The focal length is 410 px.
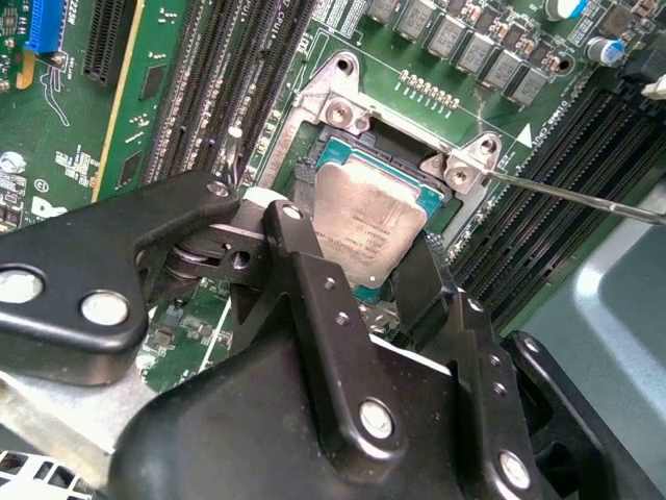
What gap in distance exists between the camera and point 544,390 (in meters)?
0.10

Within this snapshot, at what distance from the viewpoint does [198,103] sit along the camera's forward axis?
0.438 ft

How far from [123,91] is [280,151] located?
0.05m

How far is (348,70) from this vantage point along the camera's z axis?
0.13 m

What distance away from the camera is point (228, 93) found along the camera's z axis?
0.435ft

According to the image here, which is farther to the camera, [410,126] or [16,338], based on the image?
[410,126]

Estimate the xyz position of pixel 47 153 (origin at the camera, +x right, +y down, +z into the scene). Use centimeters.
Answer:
(-10.2, -3.4, 14.7)

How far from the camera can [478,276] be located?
6.56 inches

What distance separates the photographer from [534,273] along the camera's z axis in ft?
0.55

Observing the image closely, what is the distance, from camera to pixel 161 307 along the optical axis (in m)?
0.18

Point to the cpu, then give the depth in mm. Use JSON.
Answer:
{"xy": [376, 213], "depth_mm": 145}

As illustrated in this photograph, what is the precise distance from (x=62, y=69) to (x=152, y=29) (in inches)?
1.97

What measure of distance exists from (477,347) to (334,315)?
39mm

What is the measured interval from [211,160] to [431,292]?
0.09 metres

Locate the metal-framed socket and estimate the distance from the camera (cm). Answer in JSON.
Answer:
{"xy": [341, 108], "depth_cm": 13.2}

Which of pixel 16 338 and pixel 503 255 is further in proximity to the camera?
pixel 503 255

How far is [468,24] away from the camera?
0.12 meters

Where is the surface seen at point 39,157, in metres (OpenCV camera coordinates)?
(-0.106, -0.033, 0.148)

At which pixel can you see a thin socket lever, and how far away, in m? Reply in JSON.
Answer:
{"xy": [582, 200], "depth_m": 0.101}

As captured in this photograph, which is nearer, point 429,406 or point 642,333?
point 429,406
